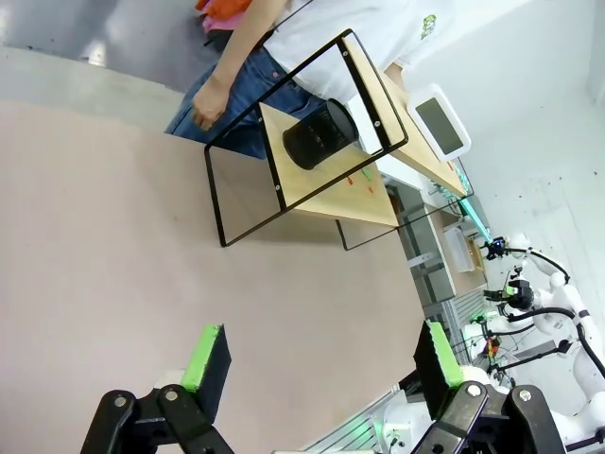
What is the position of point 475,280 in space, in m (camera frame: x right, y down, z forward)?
(1.120, 0.240, 2.115)

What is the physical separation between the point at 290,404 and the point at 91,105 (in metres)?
1.618

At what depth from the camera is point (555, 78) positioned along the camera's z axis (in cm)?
273.5

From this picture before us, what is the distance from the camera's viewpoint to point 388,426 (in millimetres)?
862

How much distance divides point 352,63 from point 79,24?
6.675 ft

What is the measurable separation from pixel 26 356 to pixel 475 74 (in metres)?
3.391

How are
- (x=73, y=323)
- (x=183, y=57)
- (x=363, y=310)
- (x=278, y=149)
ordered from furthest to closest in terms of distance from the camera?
(x=183, y=57), (x=363, y=310), (x=278, y=149), (x=73, y=323)

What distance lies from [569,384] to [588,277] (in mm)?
1129

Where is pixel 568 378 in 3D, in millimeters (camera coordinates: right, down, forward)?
(2654, 1370, 2574)

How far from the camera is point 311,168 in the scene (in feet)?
1.933

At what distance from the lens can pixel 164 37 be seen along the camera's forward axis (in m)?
1.982

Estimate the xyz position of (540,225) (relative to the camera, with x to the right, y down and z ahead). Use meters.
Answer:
(2.514, -0.210, 3.124)

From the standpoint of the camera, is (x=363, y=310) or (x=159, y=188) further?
(x=363, y=310)

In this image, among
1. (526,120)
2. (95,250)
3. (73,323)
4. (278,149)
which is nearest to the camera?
(73,323)

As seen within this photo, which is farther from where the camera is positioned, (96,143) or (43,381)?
(96,143)

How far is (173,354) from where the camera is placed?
1.491 ft

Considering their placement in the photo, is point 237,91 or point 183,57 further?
point 183,57

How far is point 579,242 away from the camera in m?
2.821

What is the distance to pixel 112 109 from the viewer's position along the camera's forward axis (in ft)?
4.730

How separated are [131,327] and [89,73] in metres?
1.676

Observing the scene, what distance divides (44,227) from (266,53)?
1.884 feet

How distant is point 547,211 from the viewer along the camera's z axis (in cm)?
308.6

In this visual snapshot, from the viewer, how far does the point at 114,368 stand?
1.237 feet
